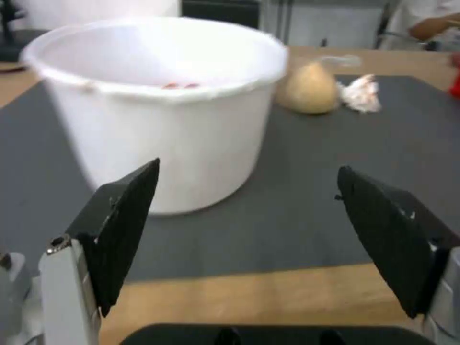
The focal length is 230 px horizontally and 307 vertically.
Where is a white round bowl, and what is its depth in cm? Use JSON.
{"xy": [106, 70], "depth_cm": 24.8}
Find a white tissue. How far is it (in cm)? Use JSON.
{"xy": [360, 97], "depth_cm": 37.4}
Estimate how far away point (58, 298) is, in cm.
6.2
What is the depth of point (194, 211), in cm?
20.1
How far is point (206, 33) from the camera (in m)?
0.294
